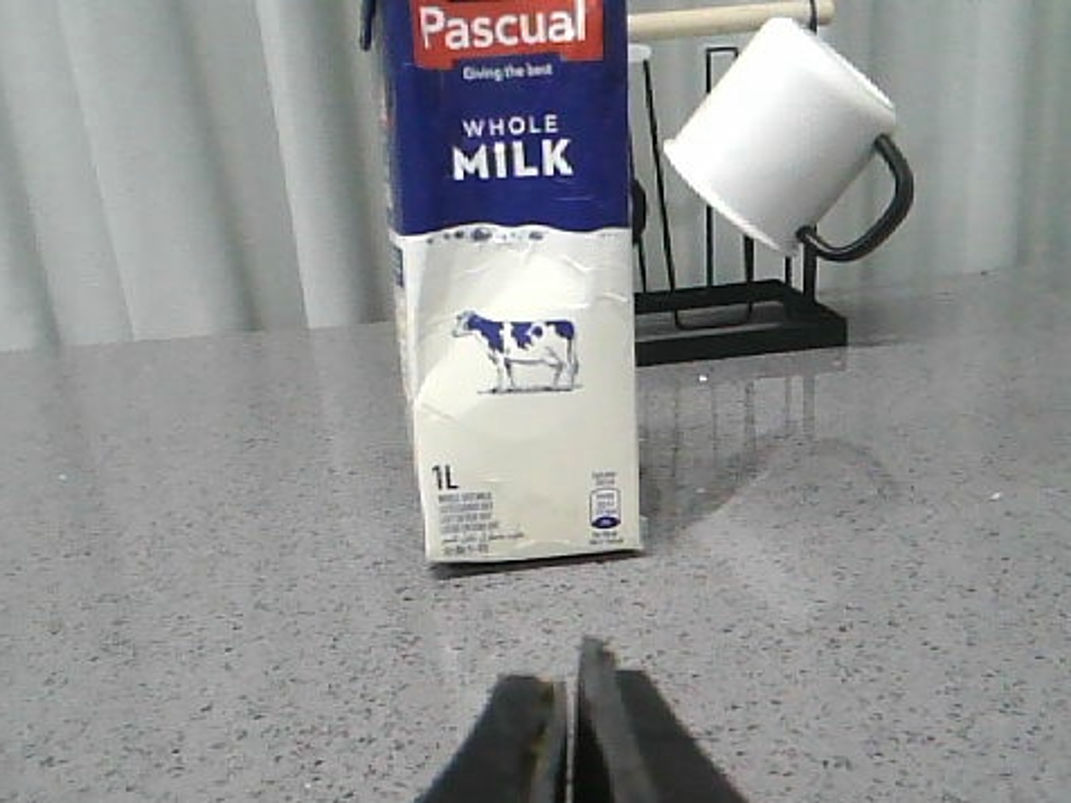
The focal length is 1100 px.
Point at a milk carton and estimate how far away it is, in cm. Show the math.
Position in the image: (505, 91)
Endpoints: (397, 282), (631, 275)
Size in the image = sqrt((631 - 397)**2 + (282 - 275)**2) = 234 px
Physical size ~ 7.1 cm
Depth = focal length * physical size / size in the image = 1100 * 7.1 / 234 = 33.4 cm
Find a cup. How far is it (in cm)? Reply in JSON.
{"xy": [795, 122], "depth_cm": 53.6}
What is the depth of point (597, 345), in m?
0.346
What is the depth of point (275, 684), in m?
0.312
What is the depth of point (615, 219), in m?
0.333
